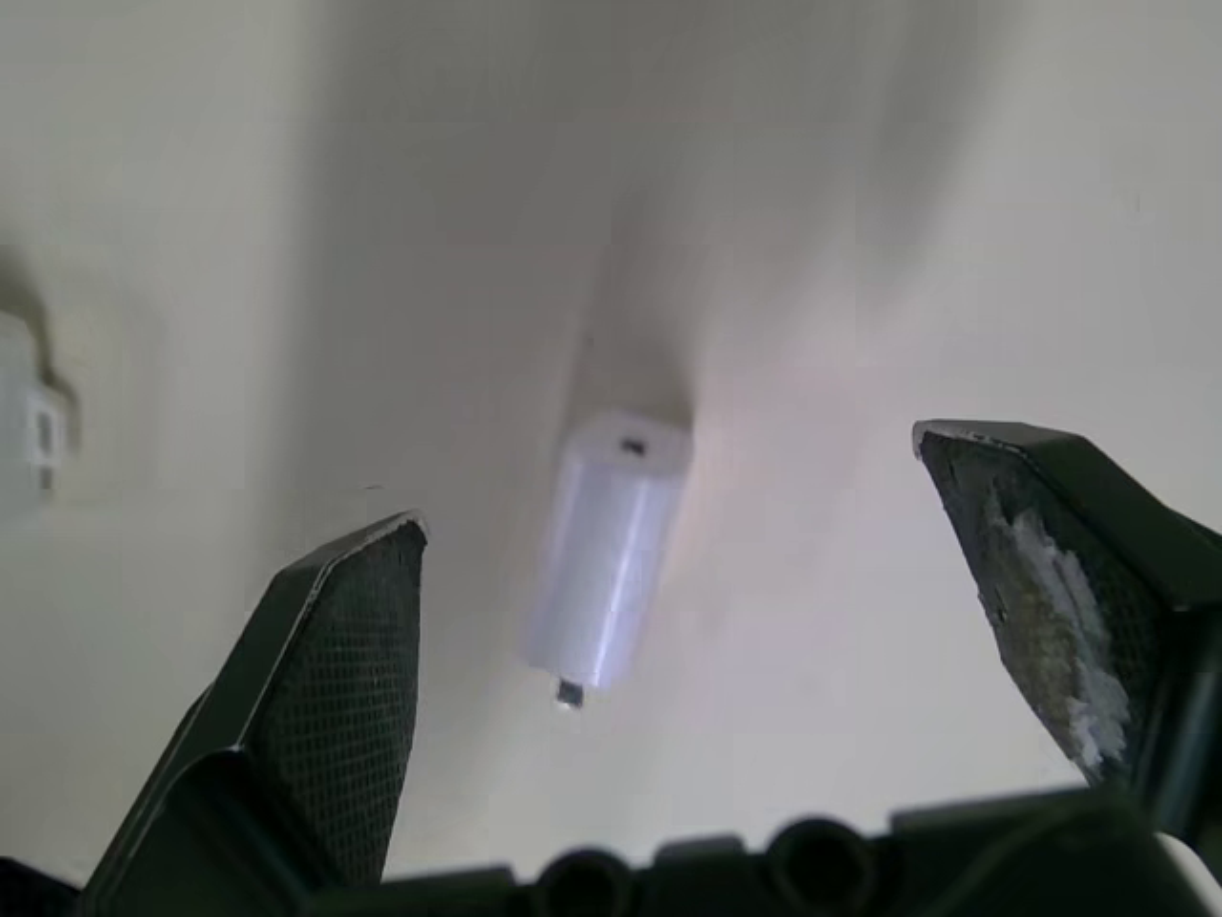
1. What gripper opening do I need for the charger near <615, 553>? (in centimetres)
2.3
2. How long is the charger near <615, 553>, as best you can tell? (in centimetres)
6.3
